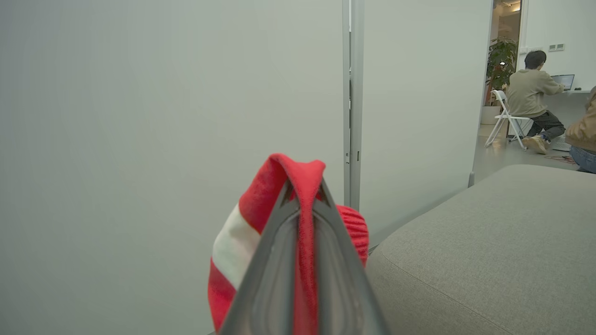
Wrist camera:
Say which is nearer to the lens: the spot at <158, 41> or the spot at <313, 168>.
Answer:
spot at <313, 168>
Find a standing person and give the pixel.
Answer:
not in this picture
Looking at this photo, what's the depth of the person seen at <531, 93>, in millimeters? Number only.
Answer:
2477
